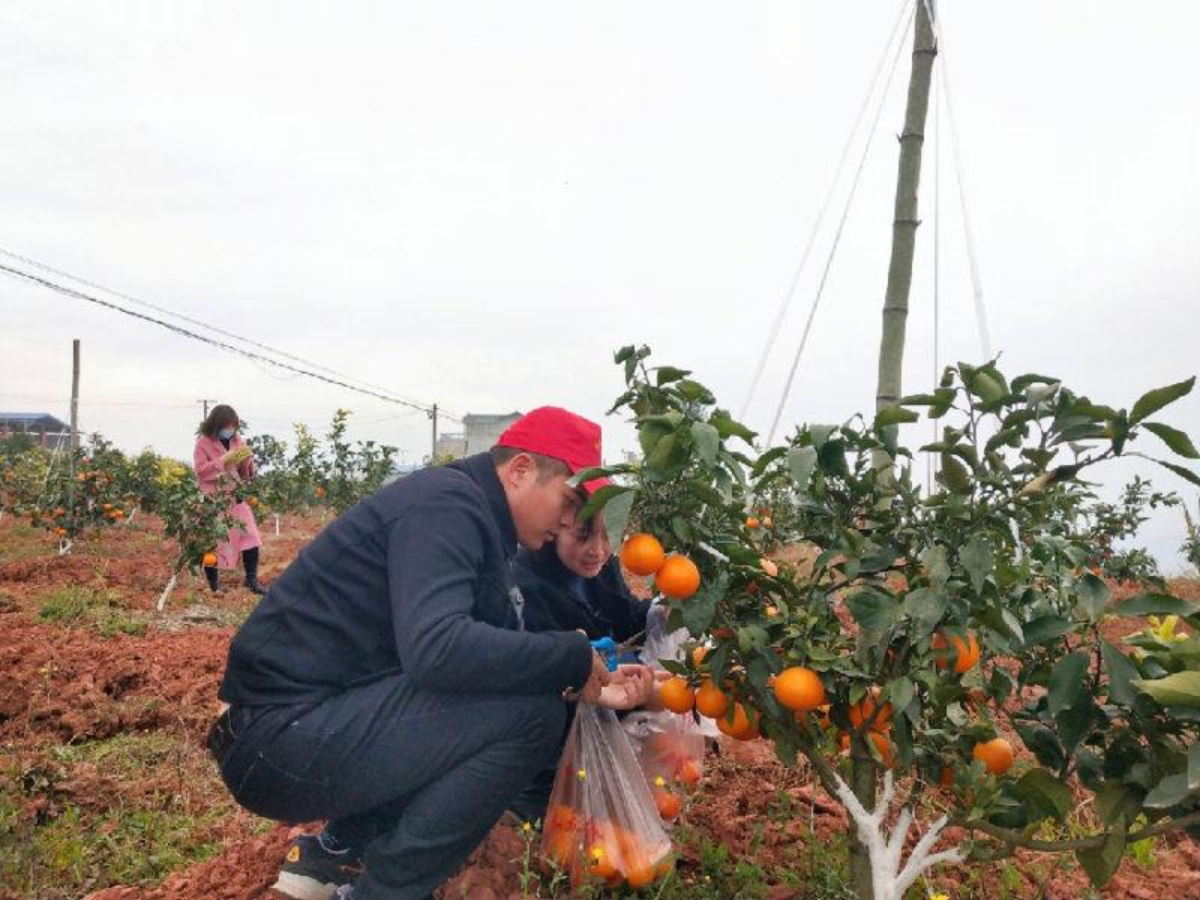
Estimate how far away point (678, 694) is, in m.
1.862
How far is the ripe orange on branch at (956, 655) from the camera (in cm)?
152.4
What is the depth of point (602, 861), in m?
1.944
